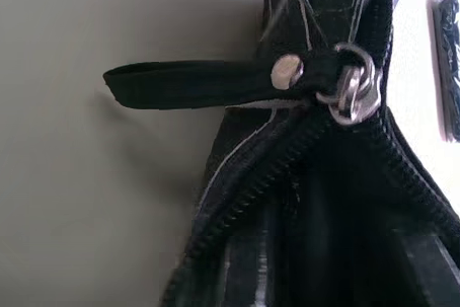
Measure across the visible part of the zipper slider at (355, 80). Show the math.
True size: about 1.3 cm
Edge pixels: (338, 124), (366, 53)
Size in the image = sqrt((366 - 338)^2 + (124 - 53)^2) = 76 px
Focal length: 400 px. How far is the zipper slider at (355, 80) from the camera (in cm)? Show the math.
Distance from the camera = focal length * true size / size in the image = 400 * 1.3 / 76 = 6.8 cm
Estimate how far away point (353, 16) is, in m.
0.071
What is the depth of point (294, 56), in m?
0.069
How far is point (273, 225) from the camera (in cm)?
6.7
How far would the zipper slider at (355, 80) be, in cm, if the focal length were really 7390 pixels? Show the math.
Distance from the camera = focal length * true size / size in the image = 7390 * 1.3 / 76 = 126.4 cm
